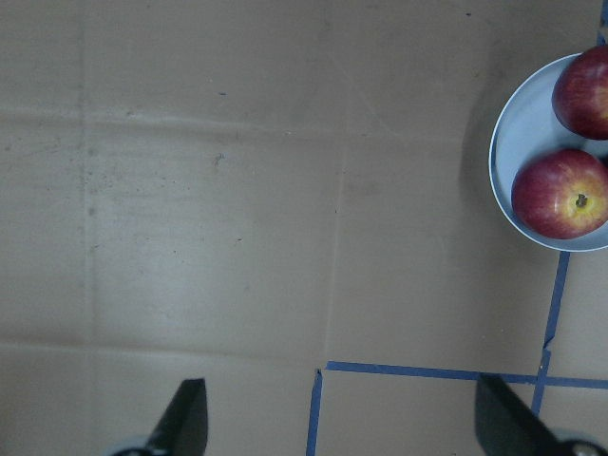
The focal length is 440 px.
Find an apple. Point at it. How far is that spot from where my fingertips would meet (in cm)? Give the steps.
Where the fingertips would meet: at (338, 388), depth ≈ 16.0 cm
Apple: at (560, 190), depth ≈ 36.3 cm
Ahead = object depth − fingertip depth = 36.3 − 16.0 = 20.3 cm
Right of the fingertips ≈ 19.9 cm
Down from the fingertips ≈ -9.0 cm
Distance = √(ahead² + right² + down²) = √(20.3² + 19.9² + (-9.0)²) = 29.8 cm
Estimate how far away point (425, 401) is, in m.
0.474
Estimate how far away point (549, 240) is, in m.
0.420
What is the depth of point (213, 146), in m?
0.426
